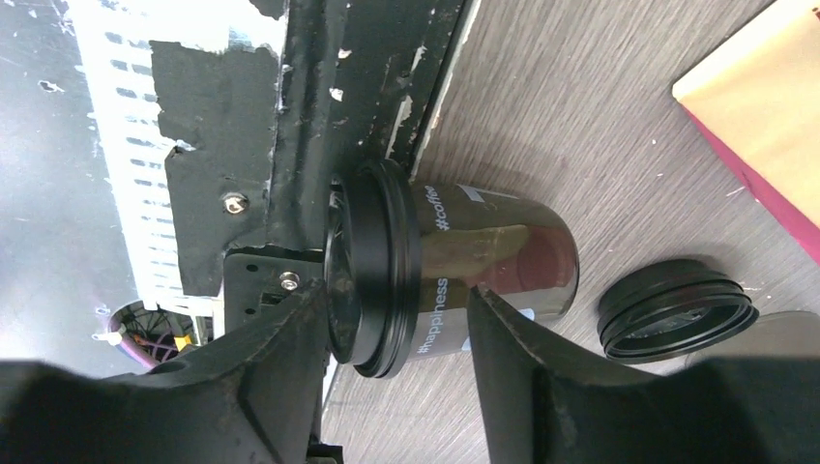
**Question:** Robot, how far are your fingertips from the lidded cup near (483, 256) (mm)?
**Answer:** That's about 34 mm.

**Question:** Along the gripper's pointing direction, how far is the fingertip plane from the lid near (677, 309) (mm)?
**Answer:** Something like 46 mm.

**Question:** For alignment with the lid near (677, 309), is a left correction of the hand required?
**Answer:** no

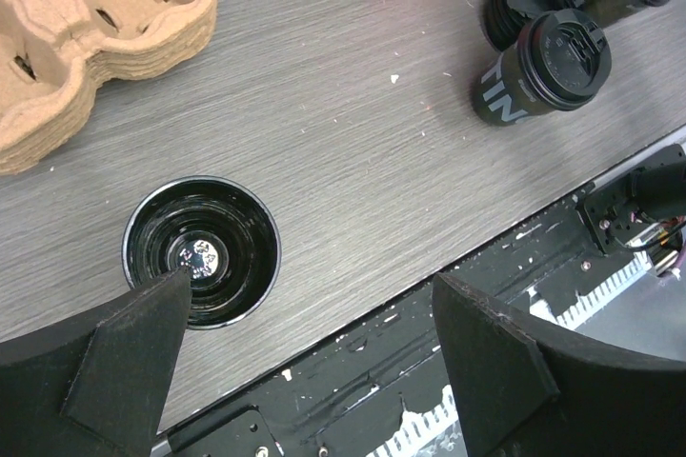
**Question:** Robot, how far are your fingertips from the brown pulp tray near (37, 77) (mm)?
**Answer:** That's about 256 mm.

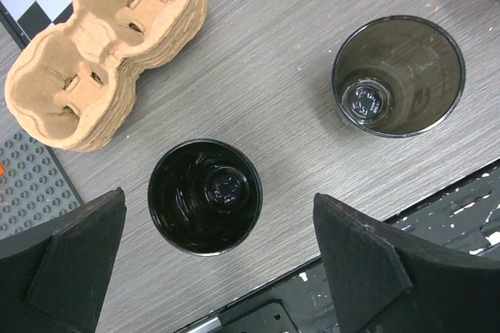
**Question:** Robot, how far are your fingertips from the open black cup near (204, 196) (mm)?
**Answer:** That's about 180 mm.

